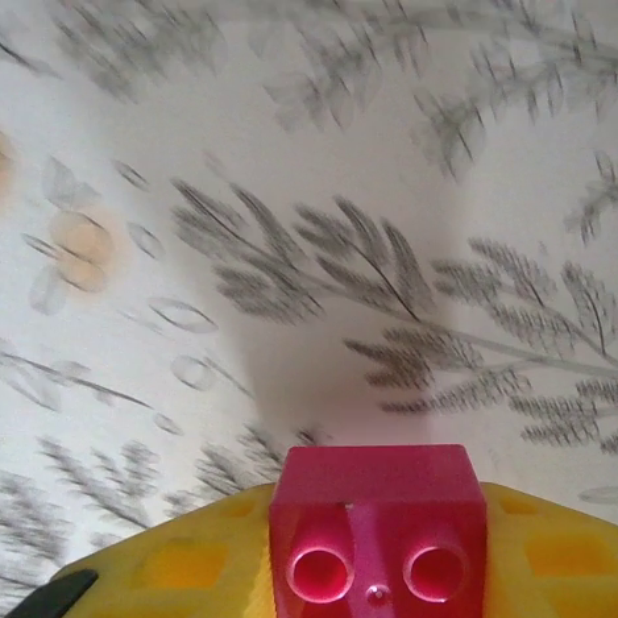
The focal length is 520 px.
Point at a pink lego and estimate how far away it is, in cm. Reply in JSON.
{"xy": [380, 526], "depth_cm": 7.2}
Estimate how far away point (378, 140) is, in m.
0.09
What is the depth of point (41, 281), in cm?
9.5
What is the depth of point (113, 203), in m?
0.09
